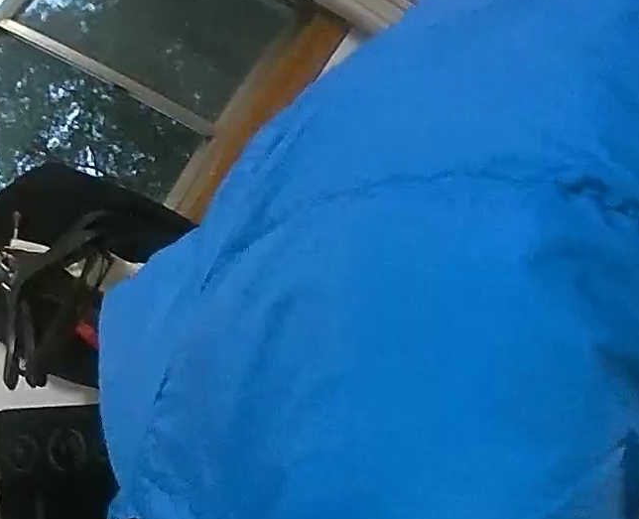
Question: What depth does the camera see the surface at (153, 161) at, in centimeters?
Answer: The camera sees the surface at (153, 161) at a depth of 176.6 centimeters.

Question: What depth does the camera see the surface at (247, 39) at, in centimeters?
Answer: The camera sees the surface at (247, 39) at a depth of 196.3 centimeters.

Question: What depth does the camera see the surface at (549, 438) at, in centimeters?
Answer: The camera sees the surface at (549, 438) at a depth of 6.8 centimeters.

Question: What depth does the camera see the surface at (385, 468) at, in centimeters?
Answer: The camera sees the surface at (385, 468) at a depth of 7.2 centimeters.

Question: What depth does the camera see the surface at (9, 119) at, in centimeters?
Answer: The camera sees the surface at (9, 119) at a depth of 161.7 centimeters.

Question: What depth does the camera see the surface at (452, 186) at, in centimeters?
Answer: The camera sees the surface at (452, 186) at a depth of 8.3 centimeters.

